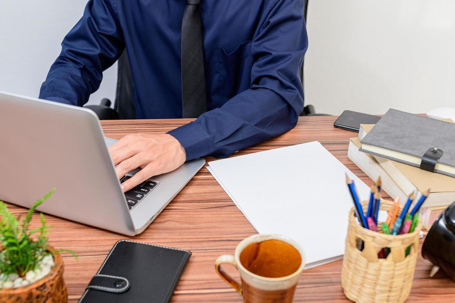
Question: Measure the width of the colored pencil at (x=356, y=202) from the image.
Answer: About 7 millimeters.

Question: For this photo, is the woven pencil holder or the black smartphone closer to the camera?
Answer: The woven pencil holder, it seems.

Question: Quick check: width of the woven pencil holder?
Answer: Approximately 83 millimeters.

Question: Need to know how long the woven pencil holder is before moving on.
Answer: It's 117 millimeters long.

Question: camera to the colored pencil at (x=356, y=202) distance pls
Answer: Somewhere near 662 millimeters.

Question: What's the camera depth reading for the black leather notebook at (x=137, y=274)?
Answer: Depth: 722 millimeters.

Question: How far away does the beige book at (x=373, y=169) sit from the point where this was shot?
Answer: That's 921 millimeters.

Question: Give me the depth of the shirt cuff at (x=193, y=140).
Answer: It's roughly 974 millimeters from the lens.

